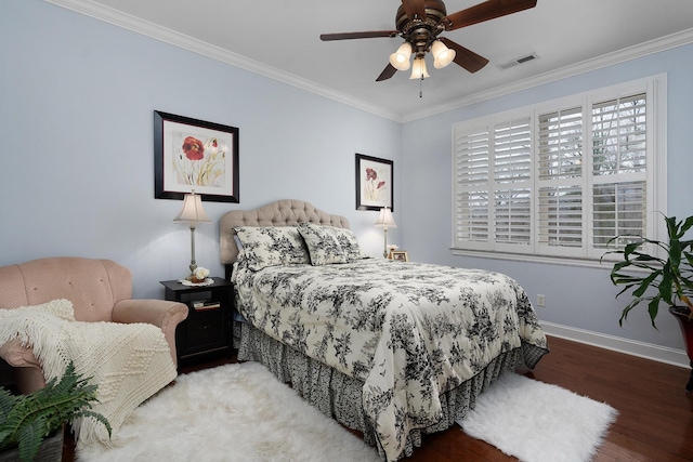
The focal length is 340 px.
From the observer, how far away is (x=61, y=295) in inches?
88.7

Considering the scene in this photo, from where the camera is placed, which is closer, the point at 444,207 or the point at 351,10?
the point at 351,10

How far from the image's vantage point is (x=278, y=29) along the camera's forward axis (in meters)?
2.87

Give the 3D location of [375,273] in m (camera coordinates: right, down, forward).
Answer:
(0.23, 0.33, 2.66)

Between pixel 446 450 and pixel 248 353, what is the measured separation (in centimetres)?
176

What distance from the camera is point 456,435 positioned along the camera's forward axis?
6.17 ft

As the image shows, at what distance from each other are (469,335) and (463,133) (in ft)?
10.4

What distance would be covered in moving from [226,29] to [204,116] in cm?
77

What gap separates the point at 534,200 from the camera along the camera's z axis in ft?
12.4

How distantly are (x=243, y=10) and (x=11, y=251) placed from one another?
2.39 metres

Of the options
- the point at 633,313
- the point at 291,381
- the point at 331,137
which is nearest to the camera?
the point at 291,381

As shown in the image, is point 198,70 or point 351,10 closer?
point 351,10

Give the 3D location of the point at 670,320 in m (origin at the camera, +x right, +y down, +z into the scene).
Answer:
(2.85, 0.79, 2.97)

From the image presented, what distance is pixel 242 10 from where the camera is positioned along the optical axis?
8.57 feet

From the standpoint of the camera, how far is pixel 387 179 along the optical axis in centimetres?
495

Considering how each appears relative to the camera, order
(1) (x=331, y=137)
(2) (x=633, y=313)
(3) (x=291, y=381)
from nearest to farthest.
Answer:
(3) (x=291, y=381)
(2) (x=633, y=313)
(1) (x=331, y=137)

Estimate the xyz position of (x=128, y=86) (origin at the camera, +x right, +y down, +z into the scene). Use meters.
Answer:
(-1.77, -1.18, 2.74)

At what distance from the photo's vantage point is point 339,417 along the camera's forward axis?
198cm

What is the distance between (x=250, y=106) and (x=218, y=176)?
844mm

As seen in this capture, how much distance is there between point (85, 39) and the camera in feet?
8.36

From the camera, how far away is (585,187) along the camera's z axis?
3.40m

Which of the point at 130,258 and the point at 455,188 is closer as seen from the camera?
the point at 130,258

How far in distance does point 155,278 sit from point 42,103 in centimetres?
150
